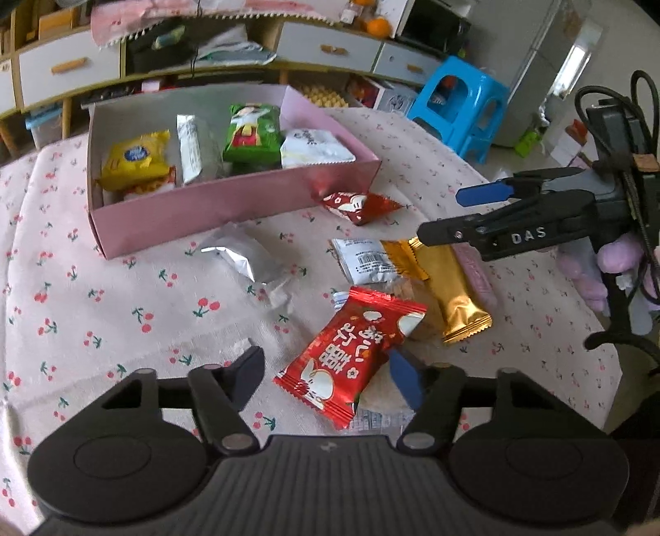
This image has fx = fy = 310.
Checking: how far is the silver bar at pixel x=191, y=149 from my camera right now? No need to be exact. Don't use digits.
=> twenty-two centimetres
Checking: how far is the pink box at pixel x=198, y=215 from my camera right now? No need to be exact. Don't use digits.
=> twenty centimetres
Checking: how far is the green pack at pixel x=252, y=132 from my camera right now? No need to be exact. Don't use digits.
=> twenty-four centimetres
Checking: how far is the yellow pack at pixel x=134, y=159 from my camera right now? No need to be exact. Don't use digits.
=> twenty centimetres
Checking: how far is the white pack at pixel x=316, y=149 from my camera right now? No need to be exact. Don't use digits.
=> twenty-five centimetres
